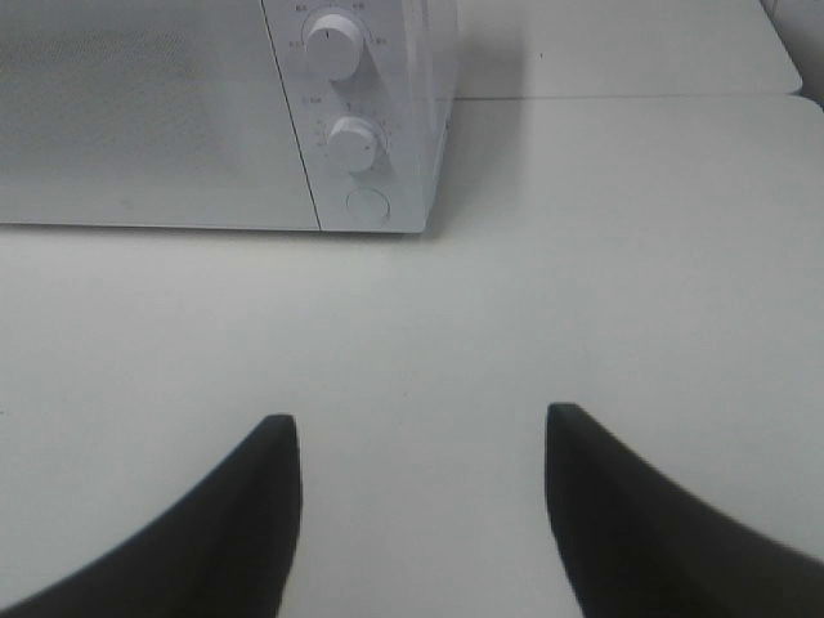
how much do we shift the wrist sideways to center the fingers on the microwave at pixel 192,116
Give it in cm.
Maybe 15.7 centimetres left.

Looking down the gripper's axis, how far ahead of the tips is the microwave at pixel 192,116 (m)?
I'd say 0.404 metres.

